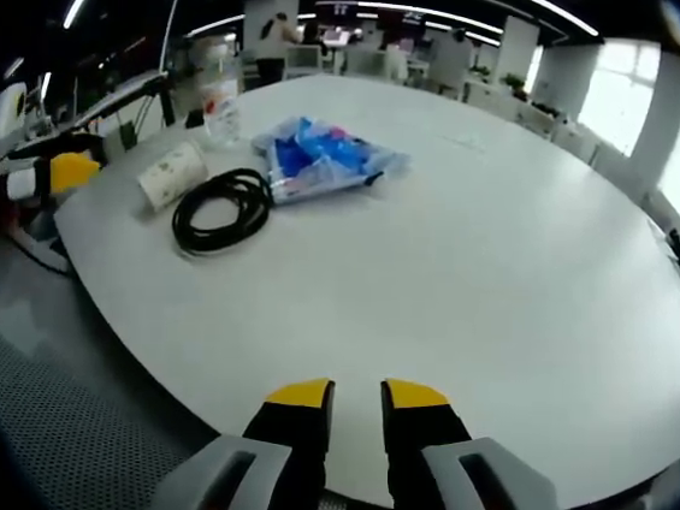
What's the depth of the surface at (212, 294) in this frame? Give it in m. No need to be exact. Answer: 0.19 metres.
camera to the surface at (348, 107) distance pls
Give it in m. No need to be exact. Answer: 0.54 metres.
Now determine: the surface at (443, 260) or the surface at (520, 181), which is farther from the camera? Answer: The surface at (520, 181).
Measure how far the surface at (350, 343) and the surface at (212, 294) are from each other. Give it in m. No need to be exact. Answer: 0.12 metres.
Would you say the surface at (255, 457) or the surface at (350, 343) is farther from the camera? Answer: The surface at (350, 343).
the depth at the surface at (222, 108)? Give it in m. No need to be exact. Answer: 0.32 metres.
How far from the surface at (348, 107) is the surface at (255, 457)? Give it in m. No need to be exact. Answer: 0.64 metres.
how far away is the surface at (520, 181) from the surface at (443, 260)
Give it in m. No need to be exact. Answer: 0.31 metres.
